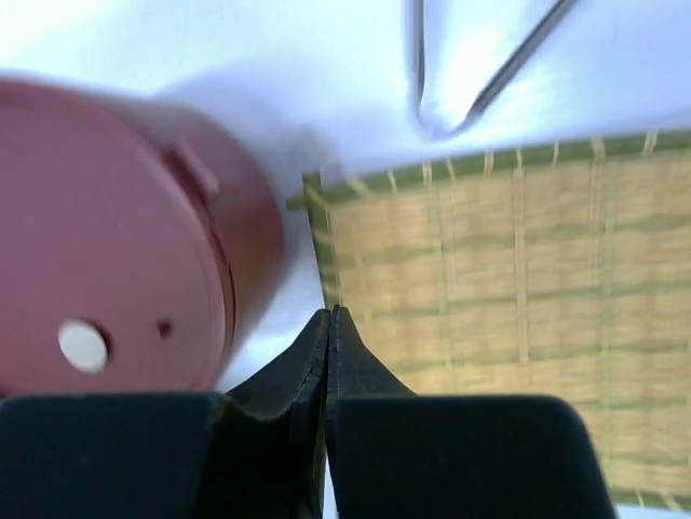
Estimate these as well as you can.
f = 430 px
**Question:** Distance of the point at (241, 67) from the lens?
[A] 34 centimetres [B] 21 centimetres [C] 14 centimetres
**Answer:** B

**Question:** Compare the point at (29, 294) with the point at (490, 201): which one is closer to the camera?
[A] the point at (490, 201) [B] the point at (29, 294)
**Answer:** B

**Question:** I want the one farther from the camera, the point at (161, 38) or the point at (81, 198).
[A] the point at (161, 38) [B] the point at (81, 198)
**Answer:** A

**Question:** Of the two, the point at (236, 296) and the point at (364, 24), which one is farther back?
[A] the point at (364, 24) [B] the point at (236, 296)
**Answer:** A

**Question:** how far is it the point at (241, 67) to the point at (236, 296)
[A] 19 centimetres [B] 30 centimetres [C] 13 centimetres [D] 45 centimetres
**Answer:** C

